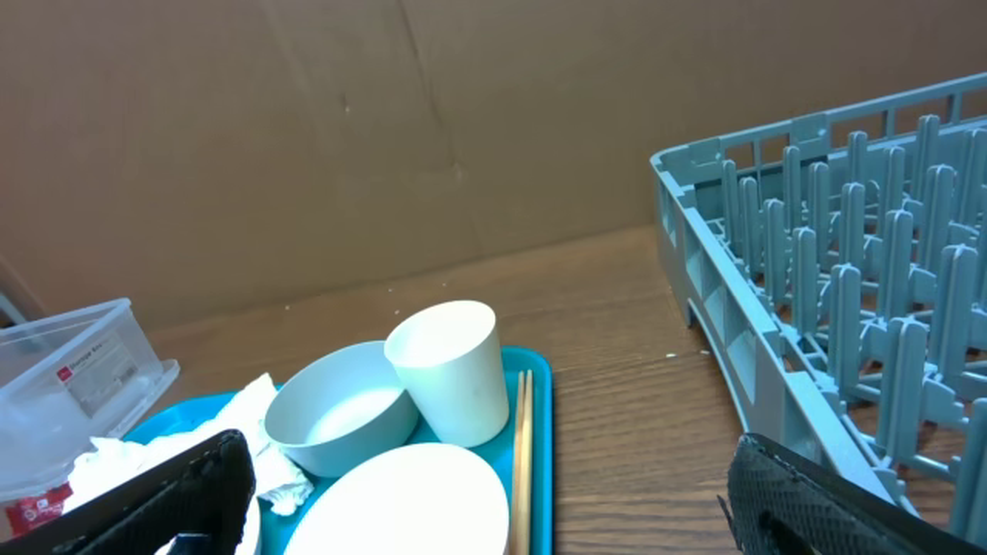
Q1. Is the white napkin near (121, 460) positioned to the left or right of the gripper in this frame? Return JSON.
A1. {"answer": "left"}

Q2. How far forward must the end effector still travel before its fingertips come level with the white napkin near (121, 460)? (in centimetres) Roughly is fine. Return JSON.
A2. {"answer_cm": 23}

